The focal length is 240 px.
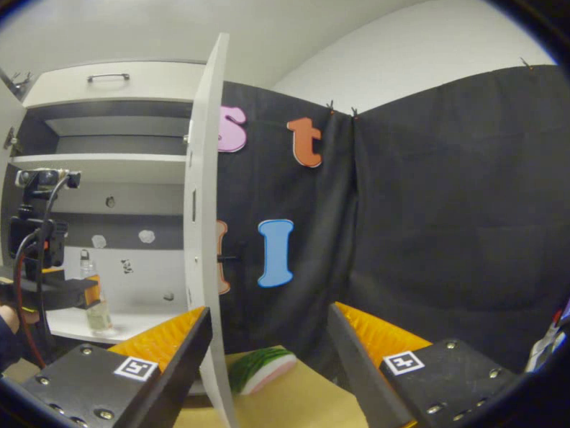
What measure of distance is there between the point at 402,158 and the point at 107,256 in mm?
1225

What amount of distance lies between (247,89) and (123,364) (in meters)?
1.08

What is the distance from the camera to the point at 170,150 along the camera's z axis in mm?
672

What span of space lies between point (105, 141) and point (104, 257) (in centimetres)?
43.7

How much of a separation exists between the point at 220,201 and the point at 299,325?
0.75m

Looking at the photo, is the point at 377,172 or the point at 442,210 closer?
the point at 442,210

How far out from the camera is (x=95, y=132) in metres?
0.51

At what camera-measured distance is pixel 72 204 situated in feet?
1.68

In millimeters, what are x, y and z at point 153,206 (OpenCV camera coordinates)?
(-423, -28, 660)

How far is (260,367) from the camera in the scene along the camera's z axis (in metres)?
0.59

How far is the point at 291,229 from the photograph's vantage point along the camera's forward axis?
95.8cm

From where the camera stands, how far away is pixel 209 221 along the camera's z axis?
21.3 centimetres

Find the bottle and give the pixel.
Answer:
(97,308)

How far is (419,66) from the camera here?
82.4cm

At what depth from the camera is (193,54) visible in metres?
1.31

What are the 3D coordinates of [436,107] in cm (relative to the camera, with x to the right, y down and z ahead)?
(67.7, -52.2, 75.1)

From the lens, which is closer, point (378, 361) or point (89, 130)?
point (378, 361)

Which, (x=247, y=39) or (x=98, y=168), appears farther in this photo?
(x=247, y=39)
